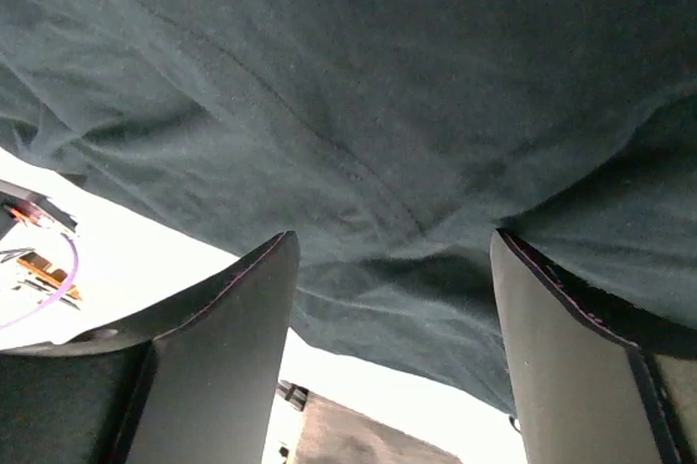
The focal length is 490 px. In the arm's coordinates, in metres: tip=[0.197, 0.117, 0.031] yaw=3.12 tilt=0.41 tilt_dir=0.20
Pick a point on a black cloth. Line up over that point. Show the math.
Black cloth: pixel (385, 69)
Where the gripper would land: (411, 204)
Offset right in the picture: about -0.008 m
Offset up in the picture: about 0.053 m
Picture right, in the arm's axes = (cos(yaw), sin(yaw)) = (cos(3.12), sin(3.12)) = (-1.000, 0.022)
Picture up, in the arm's axes = (-sin(yaw), cos(yaw)) = (-0.022, -1.000)
Move = offset right * picture right + offset up * picture up = -0.008 * (-1.000, 0.022) + 0.053 * (-0.022, -1.000) = (0.007, -0.053) m
Goal = tip + move = (0.197, 0.117) + (0.007, -0.053) = (0.204, 0.064) m
Length of the move = sqrt(0.007^2 + (-0.053)^2) = 0.053 m
Lined up already (within 0.02 m)? 0.053 >= 0.02, so no
